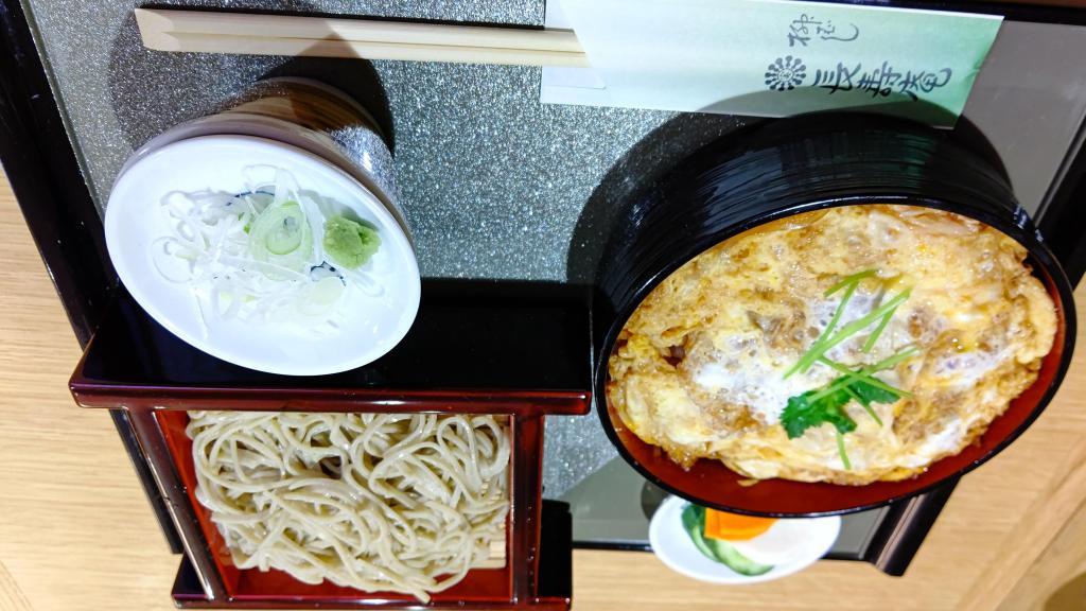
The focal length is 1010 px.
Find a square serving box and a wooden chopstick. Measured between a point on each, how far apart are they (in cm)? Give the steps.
Square serving box: at (388, 385), depth: about 36.9 cm
Wooden chopstick: at (354, 38), depth: about 35.1 cm
Difference across the image: about 12.2 cm
Depth difference = 36.9 - 35.1 = 1.8 cm
Total distance = sqrt(difference across the image^2 + depth difference^2) = sqrt(12.2^2 + 1.8^2) = 12.3 cm
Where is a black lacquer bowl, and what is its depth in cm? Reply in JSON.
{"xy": [797, 189], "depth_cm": 33.5}
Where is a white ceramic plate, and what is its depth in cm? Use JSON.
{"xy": [233, 334], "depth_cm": 35.2}
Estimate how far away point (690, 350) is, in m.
0.394
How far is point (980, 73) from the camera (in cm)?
36.0
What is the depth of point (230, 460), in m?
0.411
